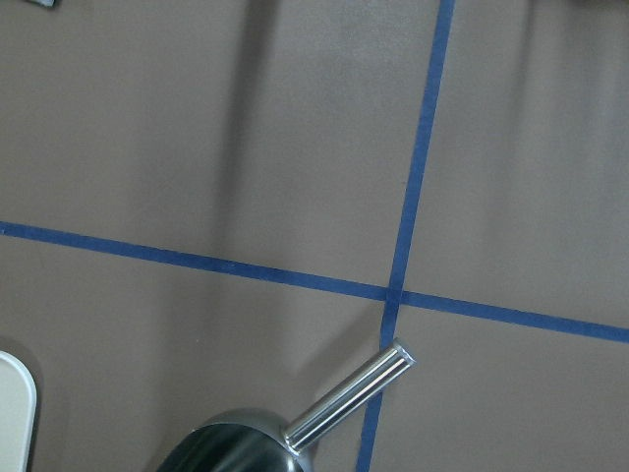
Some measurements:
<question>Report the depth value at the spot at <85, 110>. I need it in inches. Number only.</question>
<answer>12.8</answer>
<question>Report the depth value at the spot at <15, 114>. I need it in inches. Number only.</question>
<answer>12.9</answer>
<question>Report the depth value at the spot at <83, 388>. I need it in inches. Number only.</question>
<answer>13.0</answer>
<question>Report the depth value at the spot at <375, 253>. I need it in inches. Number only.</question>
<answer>12.6</answer>
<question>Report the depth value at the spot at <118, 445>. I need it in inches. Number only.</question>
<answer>13.0</answer>
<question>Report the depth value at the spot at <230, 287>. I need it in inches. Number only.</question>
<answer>12.8</answer>
